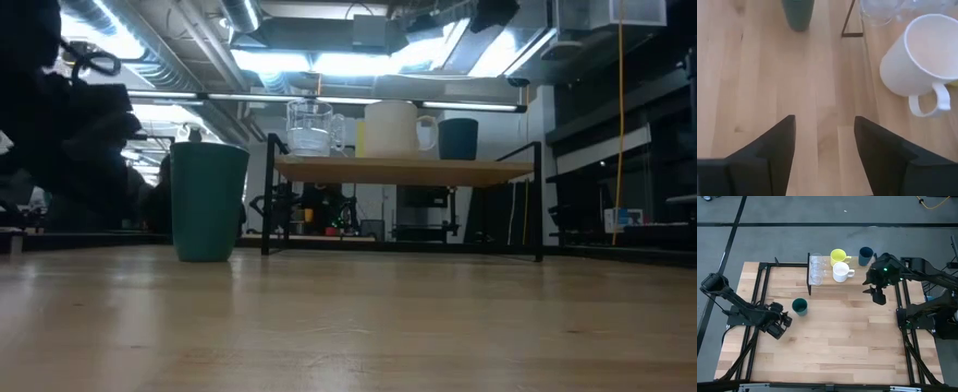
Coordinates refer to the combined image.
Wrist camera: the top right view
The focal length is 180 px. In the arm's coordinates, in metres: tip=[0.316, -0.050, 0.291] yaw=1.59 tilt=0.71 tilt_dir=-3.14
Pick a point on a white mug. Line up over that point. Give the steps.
White mug: at (930, 51)
Where the gripper would land: (813, 153)
Gap right in the picture ≈ 0.147 m
Gap up in the picture ≈ 0.115 m
Picture right, in the arm's axes = (cos(yaw), sin(yaw)) = (cos(1.59), sin(1.59)) = (-0.019, 1.000)
Picture up, in the arm's axes = (-sin(yaw), cos(yaw)) = (-1.000, -0.019)
Move = gap right × picture right + gap up × picture up = 0.147 × (-0.019, 1.000) + 0.115 × (-1.000, -0.019) = (-0.118, 0.145) m
New position = tip + move = (0.316, -0.050) + (-0.118, 0.145) = (0.198, 0.095) m
Length of the move = √((-0.118)² + 0.145²) = 0.187 m
Already lined up (within 0.02 m)? 0.187 ≥ 0.02, so no
